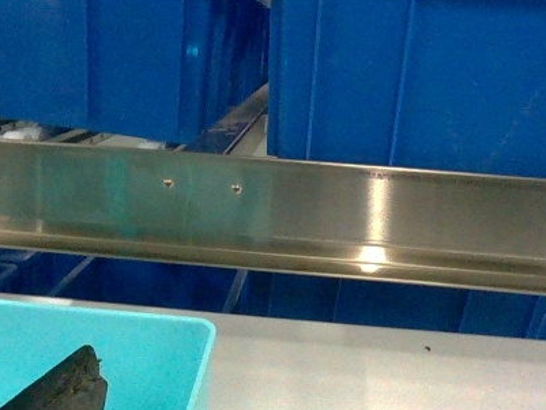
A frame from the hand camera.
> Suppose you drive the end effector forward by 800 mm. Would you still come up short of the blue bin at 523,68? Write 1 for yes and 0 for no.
0
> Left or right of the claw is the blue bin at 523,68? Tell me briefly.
Right, I think.
